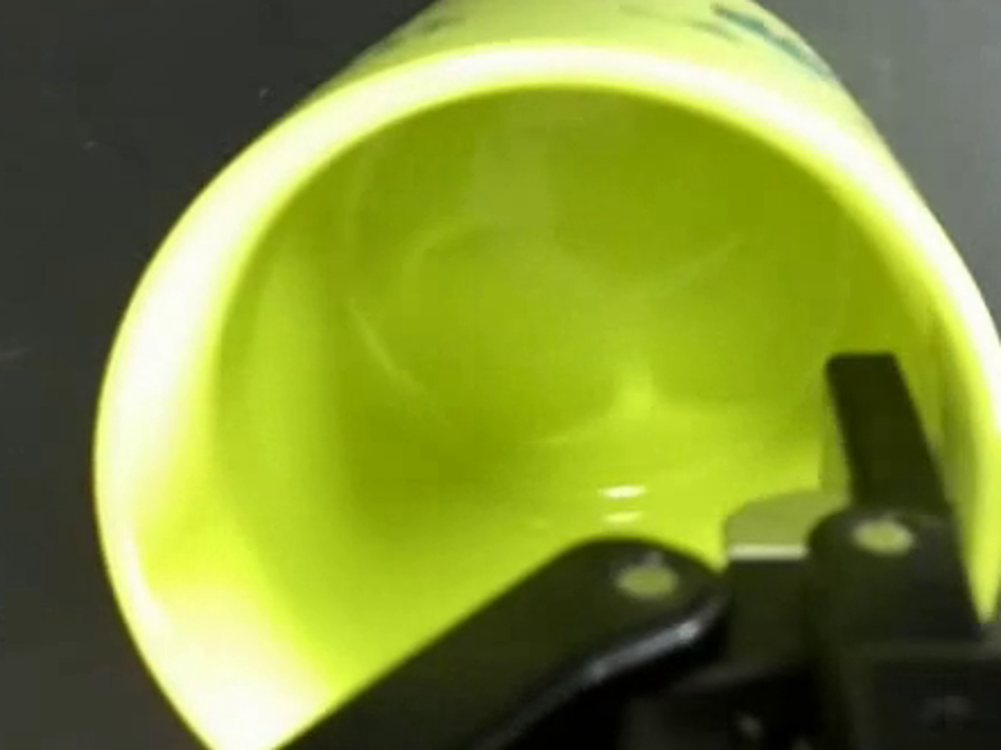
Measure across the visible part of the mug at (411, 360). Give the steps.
Physical span ~ 7.6 cm
Edges: (95, 429), (952, 244)
Span in the image = sqrt((952 - 95)**2 + (429 - 244)**2) = 877 px
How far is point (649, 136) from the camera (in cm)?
22.9
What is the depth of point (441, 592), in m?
0.201
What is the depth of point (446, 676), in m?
0.108
